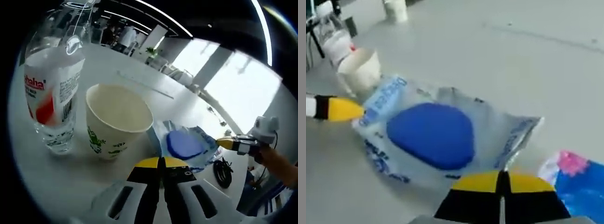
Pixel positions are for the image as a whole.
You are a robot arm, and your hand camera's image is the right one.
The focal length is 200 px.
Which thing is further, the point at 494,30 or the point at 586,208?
the point at 494,30

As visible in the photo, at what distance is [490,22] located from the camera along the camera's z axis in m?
0.438

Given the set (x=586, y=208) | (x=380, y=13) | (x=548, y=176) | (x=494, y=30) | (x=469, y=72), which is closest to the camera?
(x=586, y=208)

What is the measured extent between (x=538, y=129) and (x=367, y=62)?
23.7 centimetres

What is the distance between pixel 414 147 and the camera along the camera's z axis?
21.4cm

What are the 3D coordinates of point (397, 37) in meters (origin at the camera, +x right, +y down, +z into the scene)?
(-0.163, -0.192, 0.495)

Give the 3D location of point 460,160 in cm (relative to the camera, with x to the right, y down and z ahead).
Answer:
(0.4, 4.8, 19.5)

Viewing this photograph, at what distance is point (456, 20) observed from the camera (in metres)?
0.495

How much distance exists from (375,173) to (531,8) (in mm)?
543

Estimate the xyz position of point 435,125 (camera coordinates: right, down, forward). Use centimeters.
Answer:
(-2.3, 1.6, 22.8)

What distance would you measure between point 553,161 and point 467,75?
0.637ft

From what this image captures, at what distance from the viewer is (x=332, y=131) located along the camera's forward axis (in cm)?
29.2

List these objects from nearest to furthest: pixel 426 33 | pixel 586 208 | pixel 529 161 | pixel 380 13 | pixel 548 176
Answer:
pixel 586 208, pixel 548 176, pixel 529 161, pixel 426 33, pixel 380 13

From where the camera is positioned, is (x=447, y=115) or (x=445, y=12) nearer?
(x=447, y=115)

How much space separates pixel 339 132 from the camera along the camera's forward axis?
28.7 cm

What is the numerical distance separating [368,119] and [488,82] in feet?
0.589

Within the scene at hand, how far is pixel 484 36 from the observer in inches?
15.50

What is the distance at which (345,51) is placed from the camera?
288mm

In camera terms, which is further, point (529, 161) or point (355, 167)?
point (355, 167)

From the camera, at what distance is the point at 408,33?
50.1cm

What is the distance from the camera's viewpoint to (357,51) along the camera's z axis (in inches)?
11.42

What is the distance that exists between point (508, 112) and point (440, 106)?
0.279 feet

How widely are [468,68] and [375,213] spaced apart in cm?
25.6
